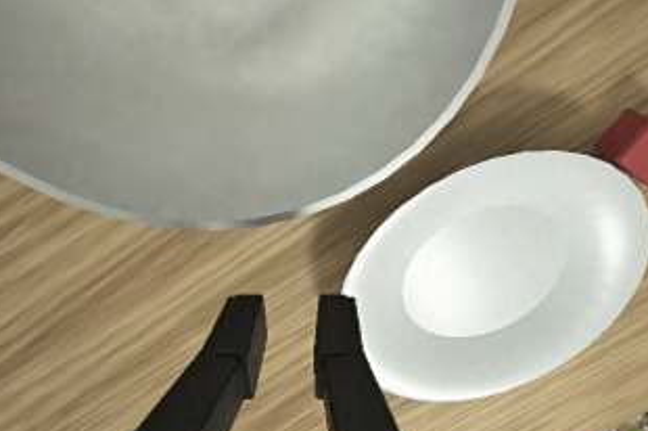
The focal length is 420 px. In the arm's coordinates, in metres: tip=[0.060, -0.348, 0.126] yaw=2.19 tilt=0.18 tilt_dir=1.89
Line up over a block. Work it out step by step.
Block: at (646, 151)
Going straight down, the gripper lands at: (286, 228)
Error right in the picture ≈ 0.142 m
Error up in the picture ≈ 0.030 m
Picture right, in the arm's axes = (cos(yaw), sin(yaw)) = (cos(2.19), sin(2.19)) = (-0.580, 0.814)
Picture up, in the arm's axes = (-sin(yaw), cos(yaw)) = (-0.814, -0.580)
Move = error right * picture right + error up * picture up = 0.142 * (-0.580, 0.814) + 0.030 * (-0.814, -0.580) = (-0.107, 0.098) m
Target = tip + move = (0.060, -0.348) + (-0.107, 0.098) = (-0.047, -0.250) m
Distance to move = sqrt((-0.107)^2 + 0.098^2) = 0.145 m
Lined up before moving (within 0.02 m)? 0.145 >= 0.02, so no
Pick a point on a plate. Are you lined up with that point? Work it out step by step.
Plate: at (498, 275)
Going straight down, the gripper lands at: (286, 228)
Error right in the picture ≈ 0.097 m
Error up in the picture ≈ -0.036 m
Picture right, in the arm's axes = (cos(yaw), sin(yaw)) = (cos(2.19), sin(2.19)) = (-0.580, 0.814)
Picture up, in the arm's axes = (-sin(yaw), cos(yaw)) = (-0.814, -0.580)
Move = error right * picture right + error up * picture up = 0.097 * (-0.580, 0.814) + (-0.036) * (-0.814, -0.580) = (-0.027, 0.100) m
Target = tip + move = (0.060, -0.348) + (-0.027, 0.100) = (0.033, -0.248) m
Distance to move = sqrt((-0.027)^2 + 0.100^2) = 0.104 m
Lined up (within 0.02 m)? 0.104 >= 0.02, so no
